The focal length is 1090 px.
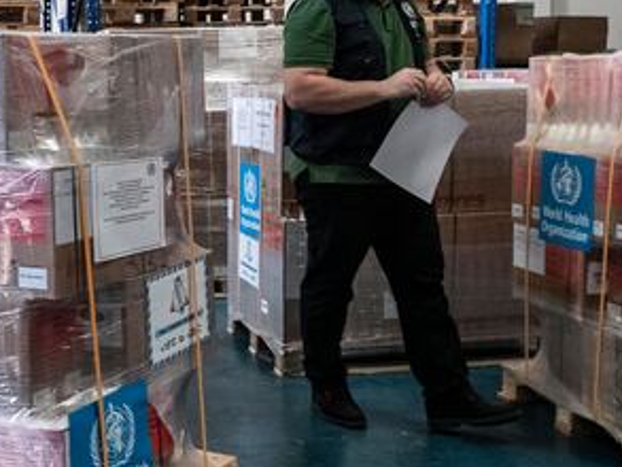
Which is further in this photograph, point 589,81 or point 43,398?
point 589,81

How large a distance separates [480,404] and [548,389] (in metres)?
0.31

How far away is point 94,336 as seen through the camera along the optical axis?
2670mm

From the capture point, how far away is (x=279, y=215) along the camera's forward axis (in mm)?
5355

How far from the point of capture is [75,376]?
2.72 m

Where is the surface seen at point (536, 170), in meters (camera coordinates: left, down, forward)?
(-0.91, -0.27, 4.77)

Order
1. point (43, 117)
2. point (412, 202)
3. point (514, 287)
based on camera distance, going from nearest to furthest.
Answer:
point (43, 117)
point (412, 202)
point (514, 287)

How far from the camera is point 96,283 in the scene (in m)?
2.72

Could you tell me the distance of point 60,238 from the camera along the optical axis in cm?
255

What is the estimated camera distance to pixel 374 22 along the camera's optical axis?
413 cm

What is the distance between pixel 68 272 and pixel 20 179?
26 centimetres

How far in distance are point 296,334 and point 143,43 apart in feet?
8.49

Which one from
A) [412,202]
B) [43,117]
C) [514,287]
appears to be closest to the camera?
[43,117]

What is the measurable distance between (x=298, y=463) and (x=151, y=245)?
146 cm

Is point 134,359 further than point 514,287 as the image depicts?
No

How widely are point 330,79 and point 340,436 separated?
4.61ft

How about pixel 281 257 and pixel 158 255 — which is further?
pixel 281 257

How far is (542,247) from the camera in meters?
4.73

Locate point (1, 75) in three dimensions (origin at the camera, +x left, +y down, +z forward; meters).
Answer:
(0.73, -0.37, 2.48)

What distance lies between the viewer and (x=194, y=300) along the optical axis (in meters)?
3.21

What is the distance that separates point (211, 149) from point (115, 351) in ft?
13.5

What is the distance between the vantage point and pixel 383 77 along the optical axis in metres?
4.15

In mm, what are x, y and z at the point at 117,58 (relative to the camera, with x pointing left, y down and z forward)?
(502, -458, 2793)
